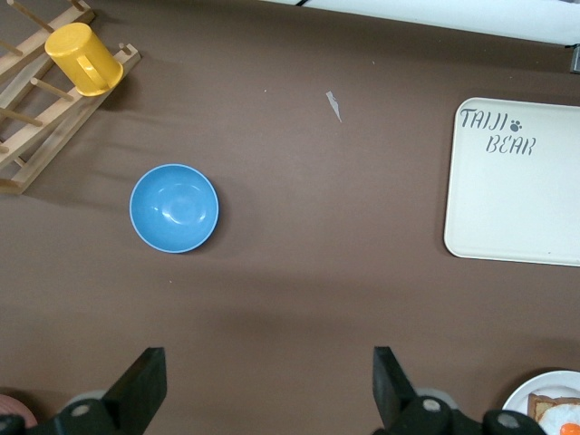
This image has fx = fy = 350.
For the tool tip to get to the blue bowl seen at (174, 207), move it 18.2cm left, 4.8cm up and 40.7cm forward.
